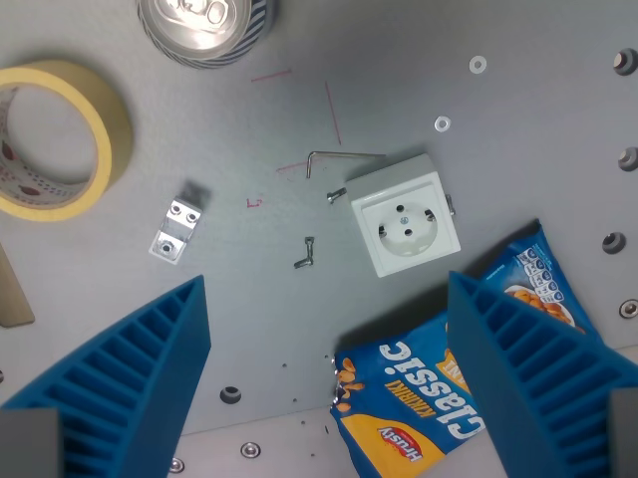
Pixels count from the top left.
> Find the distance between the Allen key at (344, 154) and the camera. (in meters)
It's about 0.439m away.
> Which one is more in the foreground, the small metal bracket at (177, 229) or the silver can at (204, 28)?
That's the silver can.
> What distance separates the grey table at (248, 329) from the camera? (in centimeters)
The camera is 49.9cm from the grey table at (248, 329).
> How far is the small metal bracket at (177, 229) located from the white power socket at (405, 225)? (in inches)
6.4in or so.
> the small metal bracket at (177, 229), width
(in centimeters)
Something like 2.2cm.
